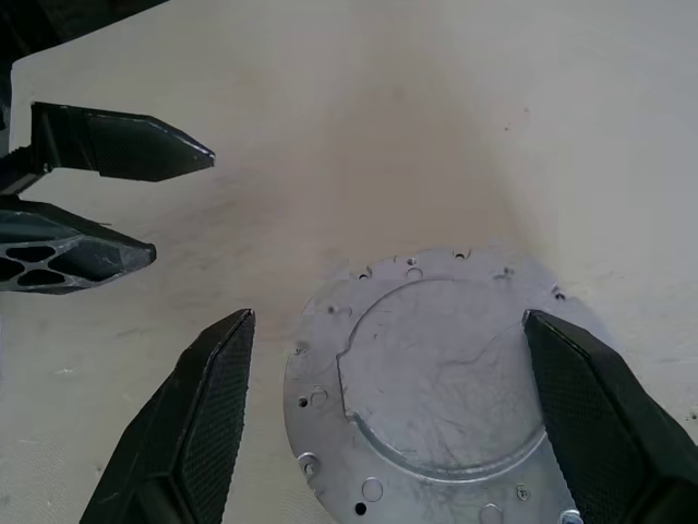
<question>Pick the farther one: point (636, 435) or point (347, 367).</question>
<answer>Farther: point (347, 367)</answer>
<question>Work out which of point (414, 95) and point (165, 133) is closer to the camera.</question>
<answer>The closer one is point (165, 133).</answer>
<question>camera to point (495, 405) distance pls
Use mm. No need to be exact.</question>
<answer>Around 96 mm.</answer>
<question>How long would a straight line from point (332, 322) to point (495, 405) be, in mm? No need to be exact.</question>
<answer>It's about 43 mm.</answer>
